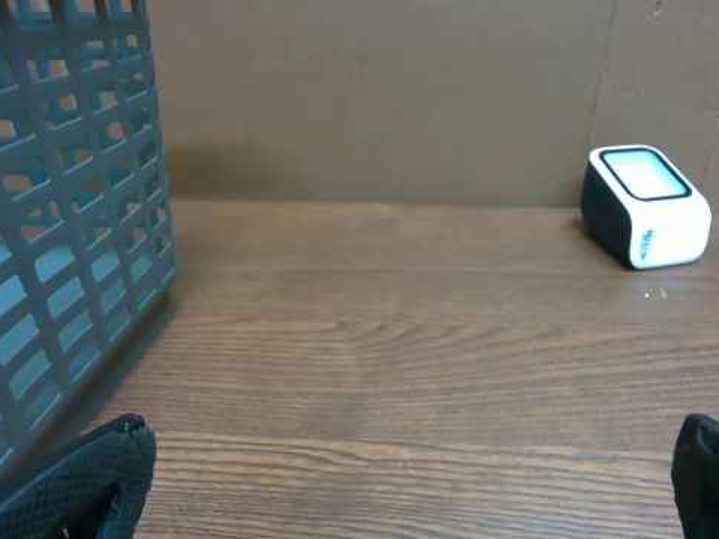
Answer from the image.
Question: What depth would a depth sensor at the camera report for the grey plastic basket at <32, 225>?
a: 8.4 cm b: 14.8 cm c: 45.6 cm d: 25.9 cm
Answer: d

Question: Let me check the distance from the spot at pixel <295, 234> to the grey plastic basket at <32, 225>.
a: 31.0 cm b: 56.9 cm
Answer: a

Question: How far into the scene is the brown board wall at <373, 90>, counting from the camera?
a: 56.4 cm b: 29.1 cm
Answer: a

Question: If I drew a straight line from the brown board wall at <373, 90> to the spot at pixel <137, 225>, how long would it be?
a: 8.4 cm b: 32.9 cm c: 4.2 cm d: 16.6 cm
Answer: b

